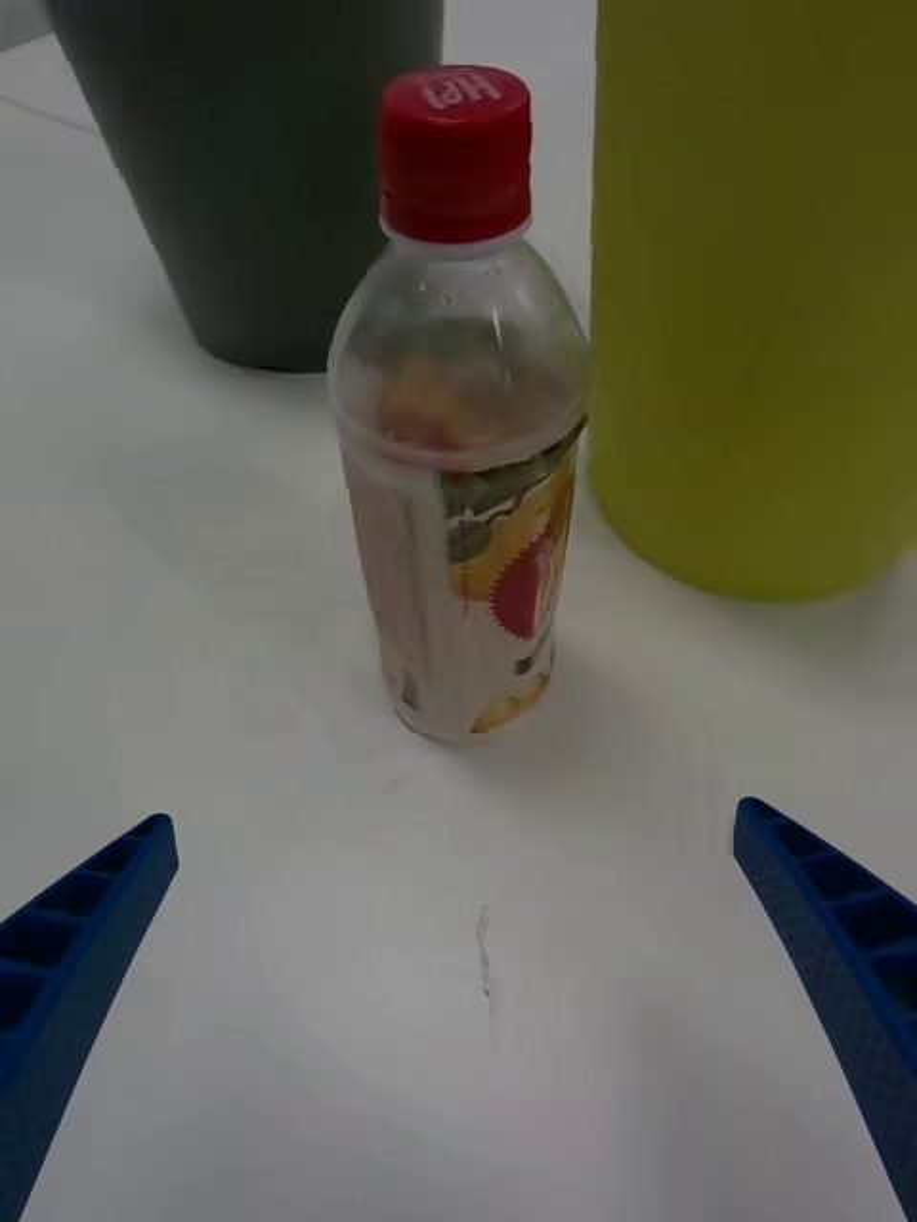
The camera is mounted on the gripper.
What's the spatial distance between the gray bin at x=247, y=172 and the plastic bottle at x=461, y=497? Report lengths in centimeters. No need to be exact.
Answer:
25
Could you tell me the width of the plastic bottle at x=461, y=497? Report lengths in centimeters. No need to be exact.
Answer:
6
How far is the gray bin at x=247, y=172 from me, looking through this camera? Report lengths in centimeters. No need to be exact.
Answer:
34
